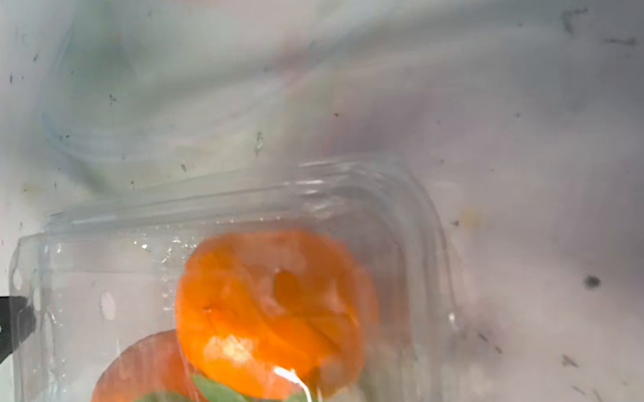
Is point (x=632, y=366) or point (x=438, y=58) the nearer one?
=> Point (x=632, y=366).
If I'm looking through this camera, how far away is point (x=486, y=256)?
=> 15.8 centimetres.
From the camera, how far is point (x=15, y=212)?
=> 32.9 centimetres.
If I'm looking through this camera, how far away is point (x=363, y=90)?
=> 17.8 centimetres.
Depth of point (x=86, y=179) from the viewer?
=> 27.5 centimetres.
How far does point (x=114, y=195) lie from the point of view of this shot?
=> 25.9 centimetres.
